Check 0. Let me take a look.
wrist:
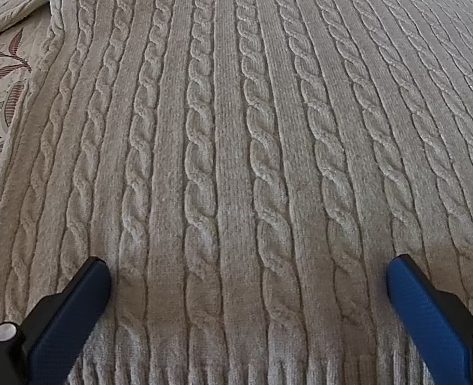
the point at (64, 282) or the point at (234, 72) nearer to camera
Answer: point at (64, 282)
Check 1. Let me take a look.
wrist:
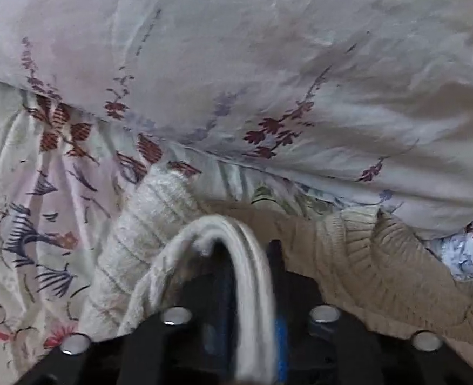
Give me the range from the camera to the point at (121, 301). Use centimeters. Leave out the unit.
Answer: 10.3
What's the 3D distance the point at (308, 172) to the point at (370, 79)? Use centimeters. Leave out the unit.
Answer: 6.5
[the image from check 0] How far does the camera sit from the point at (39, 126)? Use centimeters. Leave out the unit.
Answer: 14.5
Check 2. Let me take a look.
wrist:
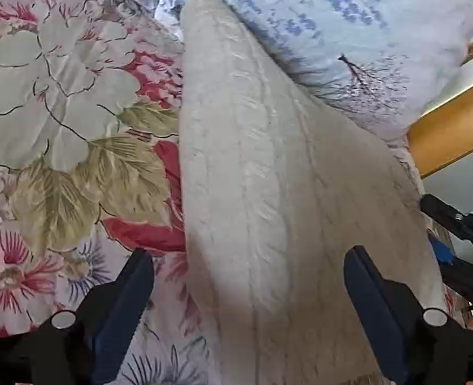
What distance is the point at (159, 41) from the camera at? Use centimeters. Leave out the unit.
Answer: 21.3
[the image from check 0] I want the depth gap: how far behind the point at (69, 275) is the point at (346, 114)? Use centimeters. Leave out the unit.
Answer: 3.2
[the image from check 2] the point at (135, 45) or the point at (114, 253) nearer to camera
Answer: point at (114, 253)
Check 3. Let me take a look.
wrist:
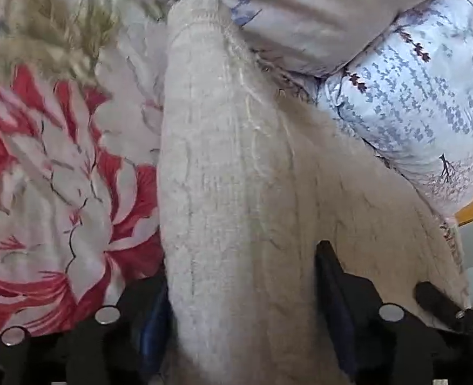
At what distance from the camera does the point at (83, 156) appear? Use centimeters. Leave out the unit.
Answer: 12.1
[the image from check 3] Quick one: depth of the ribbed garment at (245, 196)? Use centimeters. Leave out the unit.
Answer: 10.4
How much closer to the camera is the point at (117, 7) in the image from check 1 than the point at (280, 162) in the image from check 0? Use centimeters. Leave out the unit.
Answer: 4.7
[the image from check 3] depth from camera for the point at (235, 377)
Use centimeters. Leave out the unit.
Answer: 8.3
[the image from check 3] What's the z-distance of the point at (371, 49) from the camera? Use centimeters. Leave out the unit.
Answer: 26.6
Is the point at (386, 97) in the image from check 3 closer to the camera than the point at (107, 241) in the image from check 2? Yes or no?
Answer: no
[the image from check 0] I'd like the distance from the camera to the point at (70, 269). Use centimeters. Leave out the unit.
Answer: 11.2
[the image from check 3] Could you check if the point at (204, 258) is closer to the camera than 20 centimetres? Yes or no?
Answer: yes
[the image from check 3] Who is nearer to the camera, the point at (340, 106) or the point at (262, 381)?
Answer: point at (262, 381)
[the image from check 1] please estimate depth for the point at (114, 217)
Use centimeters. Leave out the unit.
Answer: 13.8
